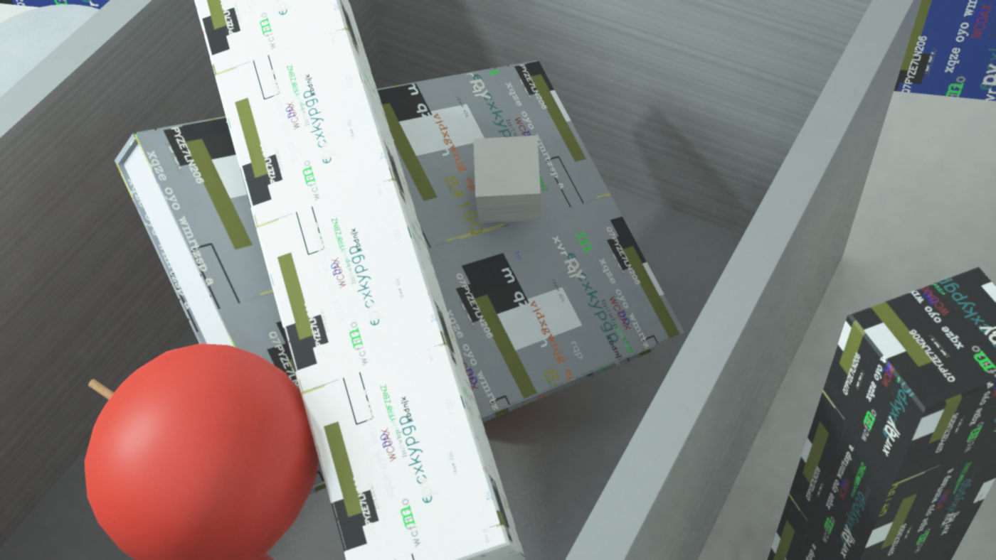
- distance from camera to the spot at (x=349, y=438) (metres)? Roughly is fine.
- Approximately 0.38 m.
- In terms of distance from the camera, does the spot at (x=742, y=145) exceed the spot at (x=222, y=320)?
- yes
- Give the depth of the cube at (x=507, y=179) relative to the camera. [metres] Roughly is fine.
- 0.49 m.
